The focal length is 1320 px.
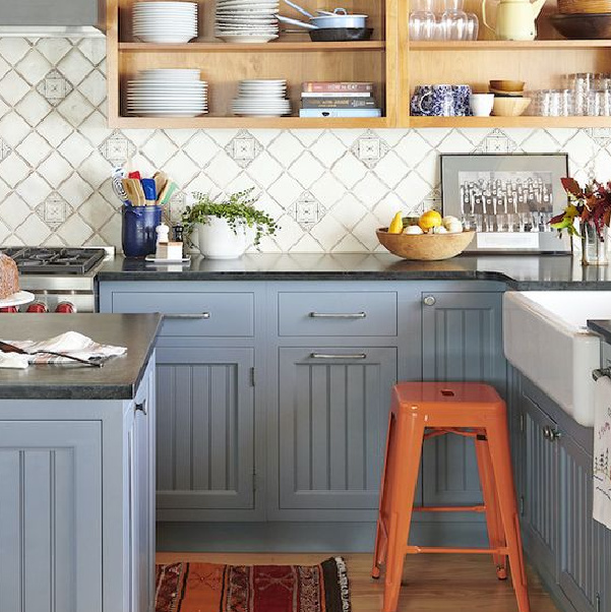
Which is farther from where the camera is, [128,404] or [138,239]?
[138,239]

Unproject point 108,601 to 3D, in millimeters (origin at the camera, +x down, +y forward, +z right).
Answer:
(550, 2444, -367)

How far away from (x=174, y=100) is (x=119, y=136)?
1.14ft

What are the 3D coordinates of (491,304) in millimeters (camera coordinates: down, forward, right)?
(-5, 4520, 630)

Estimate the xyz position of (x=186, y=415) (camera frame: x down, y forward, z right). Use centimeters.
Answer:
(38, 453, -41)

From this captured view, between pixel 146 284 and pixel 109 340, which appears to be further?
pixel 146 284

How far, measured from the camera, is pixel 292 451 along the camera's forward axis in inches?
179

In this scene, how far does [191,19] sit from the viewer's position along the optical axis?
194 inches

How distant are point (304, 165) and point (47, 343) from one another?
8.29 feet

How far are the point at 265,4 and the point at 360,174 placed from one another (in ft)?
2.46

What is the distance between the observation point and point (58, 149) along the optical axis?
517cm

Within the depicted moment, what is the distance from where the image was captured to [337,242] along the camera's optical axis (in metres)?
5.20

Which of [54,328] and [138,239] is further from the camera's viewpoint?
[138,239]

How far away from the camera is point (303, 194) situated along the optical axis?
204 inches

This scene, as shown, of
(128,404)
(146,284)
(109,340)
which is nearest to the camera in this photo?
(128,404)

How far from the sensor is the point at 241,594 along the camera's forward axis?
4.07m

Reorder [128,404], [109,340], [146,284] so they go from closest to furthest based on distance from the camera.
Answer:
[128,404] < [109,340] < [146,284]

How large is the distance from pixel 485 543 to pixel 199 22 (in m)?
2.25

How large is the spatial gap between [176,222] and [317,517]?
1.34m

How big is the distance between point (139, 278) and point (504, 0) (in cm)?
171

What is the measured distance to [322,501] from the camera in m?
4.55

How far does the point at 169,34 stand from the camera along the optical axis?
491 cm

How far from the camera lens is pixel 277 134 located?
5.19 metres
